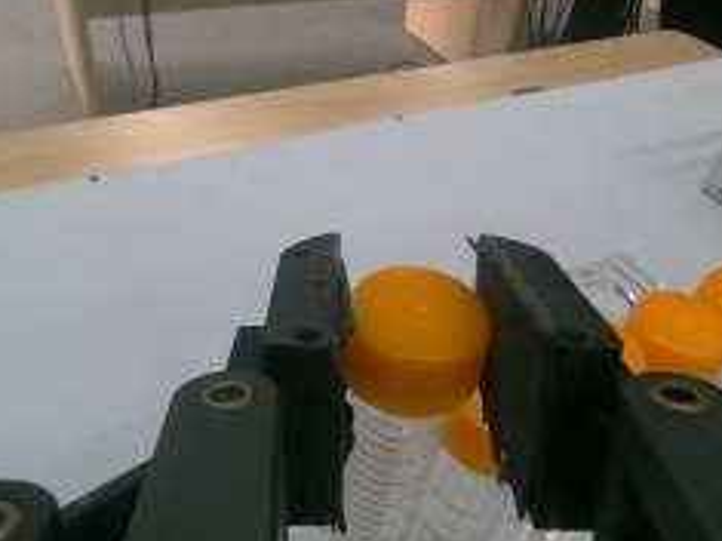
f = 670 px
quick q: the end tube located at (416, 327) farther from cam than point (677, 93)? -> No
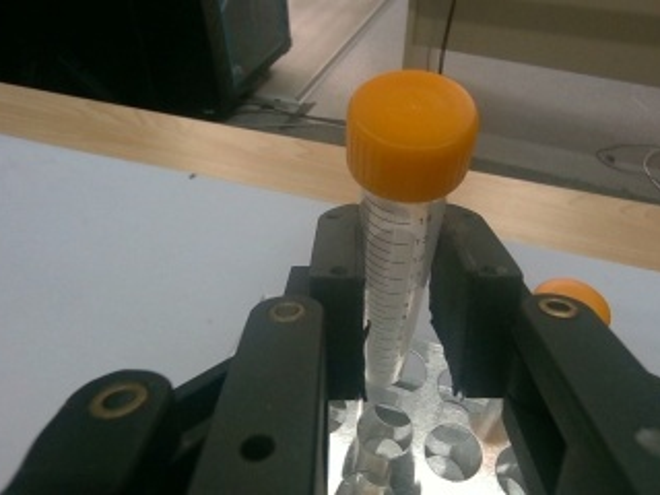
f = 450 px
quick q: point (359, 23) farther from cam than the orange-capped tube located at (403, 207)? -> Yes
